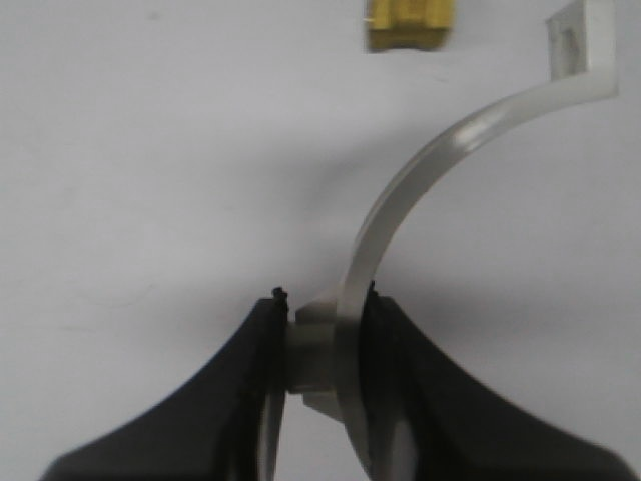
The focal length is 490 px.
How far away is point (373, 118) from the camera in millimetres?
232

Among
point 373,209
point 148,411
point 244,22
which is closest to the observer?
point 148,411

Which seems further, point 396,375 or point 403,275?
point 403,275

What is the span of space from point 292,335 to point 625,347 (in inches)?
7.51

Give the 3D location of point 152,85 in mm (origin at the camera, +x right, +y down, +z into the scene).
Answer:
(-79, -62, 231)

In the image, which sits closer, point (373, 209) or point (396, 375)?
point (396, 375)

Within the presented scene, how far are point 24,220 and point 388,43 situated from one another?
18.8 cm

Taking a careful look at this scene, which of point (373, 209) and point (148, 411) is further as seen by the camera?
point (373, 209)

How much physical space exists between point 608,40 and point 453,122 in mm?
121

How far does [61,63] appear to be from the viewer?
230 mm

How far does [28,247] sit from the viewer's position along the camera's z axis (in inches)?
9.16

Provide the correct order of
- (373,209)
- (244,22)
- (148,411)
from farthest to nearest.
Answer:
(244,22)
(373,209)
(148,411)

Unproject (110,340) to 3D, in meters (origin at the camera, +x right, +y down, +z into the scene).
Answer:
(-0.100, 0.058, 0.234)

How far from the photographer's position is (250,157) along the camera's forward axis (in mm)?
232

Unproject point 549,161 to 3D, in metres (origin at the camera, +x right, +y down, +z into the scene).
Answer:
(0.107, -0.027, 0.233)

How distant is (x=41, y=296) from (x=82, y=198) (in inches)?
1.96

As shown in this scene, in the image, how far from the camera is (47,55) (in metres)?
0.230

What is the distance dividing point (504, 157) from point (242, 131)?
12.4 centimetres

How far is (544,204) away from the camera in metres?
0.233

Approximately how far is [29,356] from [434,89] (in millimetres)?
229

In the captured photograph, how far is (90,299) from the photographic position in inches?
9.19

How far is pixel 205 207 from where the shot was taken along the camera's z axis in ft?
0.763

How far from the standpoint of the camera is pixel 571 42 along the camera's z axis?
0.117m
